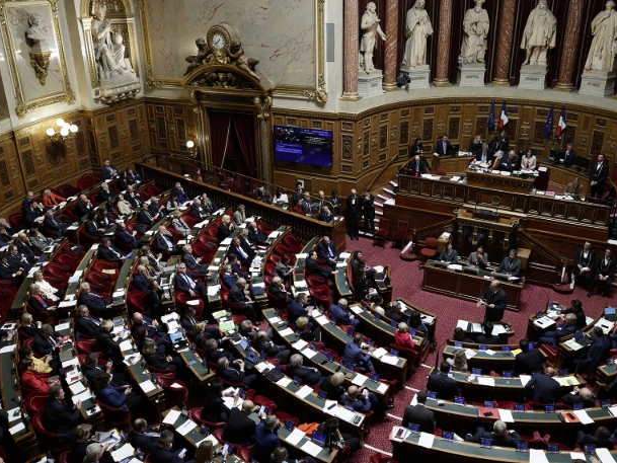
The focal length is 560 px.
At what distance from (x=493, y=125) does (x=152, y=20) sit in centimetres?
1288

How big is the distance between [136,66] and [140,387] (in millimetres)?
14779

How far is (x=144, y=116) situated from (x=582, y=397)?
17959 mm

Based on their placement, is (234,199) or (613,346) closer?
(613,346)

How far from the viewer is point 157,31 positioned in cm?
2013

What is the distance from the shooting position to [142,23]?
66.4 ft

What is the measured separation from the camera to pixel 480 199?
55.0ft

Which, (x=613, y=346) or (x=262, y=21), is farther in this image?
(x=262, y=21)

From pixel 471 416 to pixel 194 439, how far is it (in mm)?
4414

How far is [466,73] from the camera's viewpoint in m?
20.3

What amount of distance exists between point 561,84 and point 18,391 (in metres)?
18.5

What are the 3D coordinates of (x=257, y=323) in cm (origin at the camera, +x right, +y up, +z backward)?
(-117, -212, -1276)

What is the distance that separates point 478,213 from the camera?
16081mm

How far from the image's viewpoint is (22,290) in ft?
38.5

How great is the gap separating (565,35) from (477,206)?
717cm

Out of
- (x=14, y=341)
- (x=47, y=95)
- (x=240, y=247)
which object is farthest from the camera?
(x=47, y=95)

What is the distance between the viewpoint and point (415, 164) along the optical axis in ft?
57.9

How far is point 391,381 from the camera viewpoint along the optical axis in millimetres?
10632

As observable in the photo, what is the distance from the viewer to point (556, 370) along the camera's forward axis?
11.2 m

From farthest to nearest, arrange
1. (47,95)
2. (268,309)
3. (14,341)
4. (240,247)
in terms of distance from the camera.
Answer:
1. (47,95)
2. (240,247)
3. (268,309)
4. (14,341)

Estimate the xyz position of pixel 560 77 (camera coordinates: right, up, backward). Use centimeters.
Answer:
(864, 528, -1927)

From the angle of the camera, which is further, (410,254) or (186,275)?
(410,254)

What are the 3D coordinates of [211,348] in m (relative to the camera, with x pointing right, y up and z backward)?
(-1.78, -2.13, -10.10)
